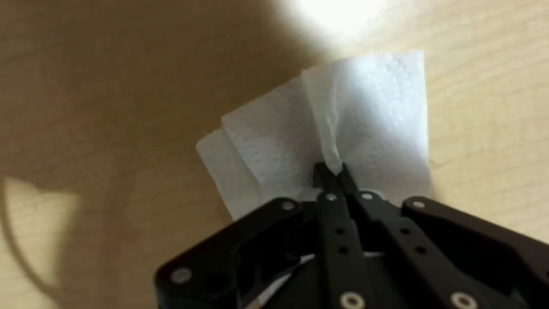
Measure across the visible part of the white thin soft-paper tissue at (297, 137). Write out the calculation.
Physical size ≈ 12.4 cm
Edges: (196, 147), (427, 125)
Apparent size = √((427 − 196)² + (147 − 125)²) = 232 px
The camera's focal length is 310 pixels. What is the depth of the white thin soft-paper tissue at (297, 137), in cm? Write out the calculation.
Distance from the camera = focal length × physical size / apparent size = 310 × 12.4 / 232 = 16.6 cm
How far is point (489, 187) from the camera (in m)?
0.181
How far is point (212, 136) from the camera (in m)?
0.166
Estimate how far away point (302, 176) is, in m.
0.171
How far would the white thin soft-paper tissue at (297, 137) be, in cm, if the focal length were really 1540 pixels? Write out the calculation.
Distance from the camera = focal length × physical size / apparent size = 1540 × 12.4 / 232 = 82.3 cm
